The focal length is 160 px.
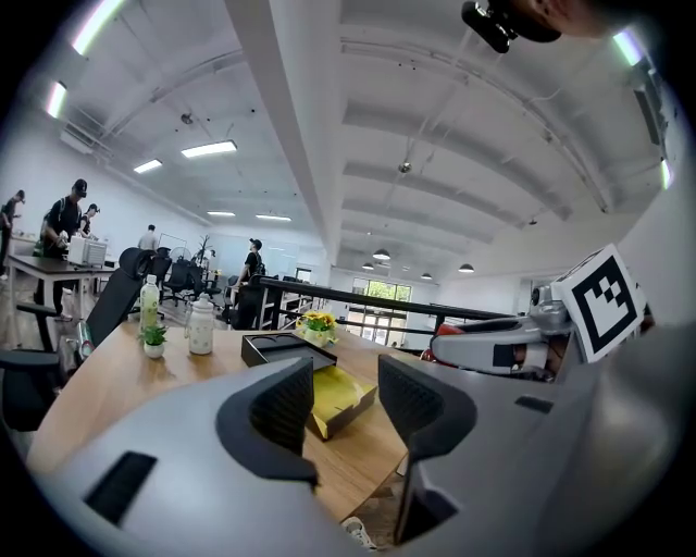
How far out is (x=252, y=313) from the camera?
155.2 centimetres

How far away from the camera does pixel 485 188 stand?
278.3 cm

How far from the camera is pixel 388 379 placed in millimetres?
88

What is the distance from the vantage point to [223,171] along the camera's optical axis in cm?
323.1

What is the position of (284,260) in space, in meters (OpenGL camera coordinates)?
(-2.110, 0.591, -5.220)

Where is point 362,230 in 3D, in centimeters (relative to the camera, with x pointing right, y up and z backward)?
(49.6, 165.6, -548.1)

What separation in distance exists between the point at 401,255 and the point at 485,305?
353.9 cm

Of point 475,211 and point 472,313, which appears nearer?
point 472,313

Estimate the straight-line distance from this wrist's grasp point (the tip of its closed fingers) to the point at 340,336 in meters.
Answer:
0.90

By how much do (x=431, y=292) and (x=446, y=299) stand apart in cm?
75.5

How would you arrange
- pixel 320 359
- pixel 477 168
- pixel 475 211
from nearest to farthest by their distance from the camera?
pixel 320 359 → pixel 477 168 → pixel 475 211

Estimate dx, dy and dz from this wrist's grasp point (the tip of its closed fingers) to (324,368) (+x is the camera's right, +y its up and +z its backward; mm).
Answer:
(-80, -223, -356)

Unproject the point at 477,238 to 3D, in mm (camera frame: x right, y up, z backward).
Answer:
(4393, 1344, -4651)

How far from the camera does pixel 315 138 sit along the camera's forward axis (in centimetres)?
136.1

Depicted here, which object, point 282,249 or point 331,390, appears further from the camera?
point 282,249

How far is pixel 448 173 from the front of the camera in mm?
2737

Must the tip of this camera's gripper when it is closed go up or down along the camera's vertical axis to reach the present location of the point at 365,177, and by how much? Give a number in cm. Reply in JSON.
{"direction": "up", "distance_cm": 222.7}

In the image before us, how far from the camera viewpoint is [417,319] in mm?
7309

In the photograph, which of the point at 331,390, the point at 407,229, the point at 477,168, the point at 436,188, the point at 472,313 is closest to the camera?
the point at 331,390

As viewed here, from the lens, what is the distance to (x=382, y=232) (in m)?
5.41

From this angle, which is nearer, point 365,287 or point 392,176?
point 392,176

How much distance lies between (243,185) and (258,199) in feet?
2.80

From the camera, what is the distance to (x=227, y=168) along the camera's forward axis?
10.289 ft

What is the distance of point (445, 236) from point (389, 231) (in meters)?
1.92

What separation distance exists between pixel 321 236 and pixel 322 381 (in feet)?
11.41

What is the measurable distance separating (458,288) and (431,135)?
18.310 ft

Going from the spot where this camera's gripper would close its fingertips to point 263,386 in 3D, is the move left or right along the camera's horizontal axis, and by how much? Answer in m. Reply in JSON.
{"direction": "left", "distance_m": 0.044}
